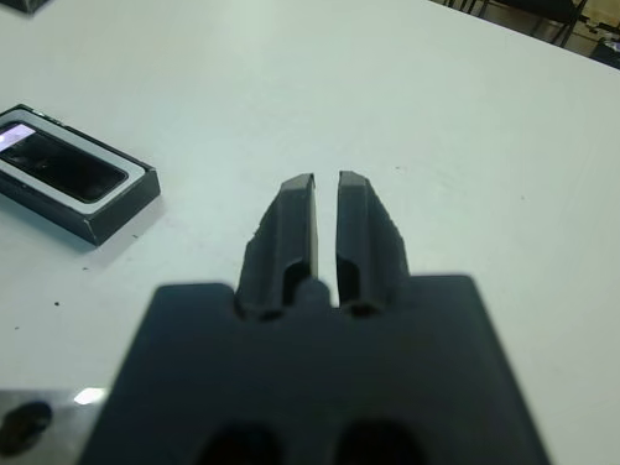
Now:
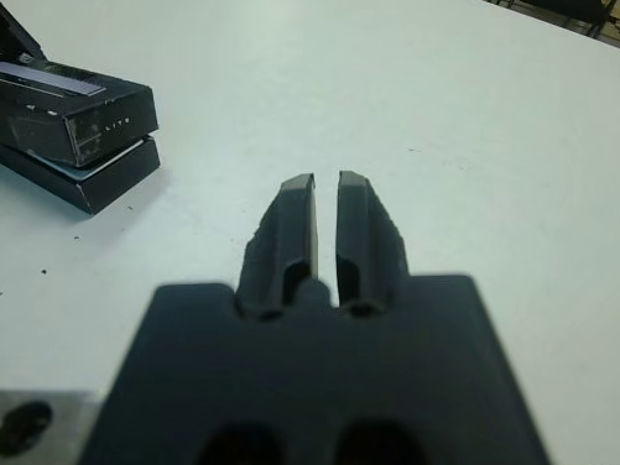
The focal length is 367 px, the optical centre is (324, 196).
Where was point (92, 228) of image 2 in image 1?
[99, 258]
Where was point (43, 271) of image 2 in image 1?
[56, 303]
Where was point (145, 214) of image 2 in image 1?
[148, 242]
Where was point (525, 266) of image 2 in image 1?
[502, 278]
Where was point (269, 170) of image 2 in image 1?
[264, 192]
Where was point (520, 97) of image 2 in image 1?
[496, 111]
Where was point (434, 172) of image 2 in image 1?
[419, 189]
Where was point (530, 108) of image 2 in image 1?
[505, 122]
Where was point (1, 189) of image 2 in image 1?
[6, 222]
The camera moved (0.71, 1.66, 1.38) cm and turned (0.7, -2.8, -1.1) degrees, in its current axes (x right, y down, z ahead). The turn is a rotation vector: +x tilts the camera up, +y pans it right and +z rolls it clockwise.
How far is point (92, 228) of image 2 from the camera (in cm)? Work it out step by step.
Same point in image 1: (99, 258)
Lens distortion: small
With the camera's turn undone = (99, 258) rotated by (-0.7, 2.8, 1.1) degrees = (121, 257)
Parallax in x = 121 - 92 = 29 px
Pixels from centre = 121 - 324 = -203 px
Depth = (focal length · move right - pixels from centre · move ahead) / parallax = (367 · 0.71 - (-203) · 1.38) / 29 = (260.57 - (-280.14)) / 29 = 540.71 / 29 = 18.6 cm
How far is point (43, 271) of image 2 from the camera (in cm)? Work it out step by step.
Same point in image 1: (56, 303)
Lens distortion: small
With the camera's turn undone = (56, 303) rotated by (-0.7, 2.8, 1.1) degrees = (80, 299)
Parallax in x = 80 - 43 = 37 px
Pixels from centre = 80 - 324 = -244 px
Depth = (focal length · move right - pixels from centre · move ahead) / parallax = (367 · 0.71 - (-244) · 1.38) / 37 = (260.57 - (-336.72)) / 37 = 597.29 / 37 = 16.1 cm
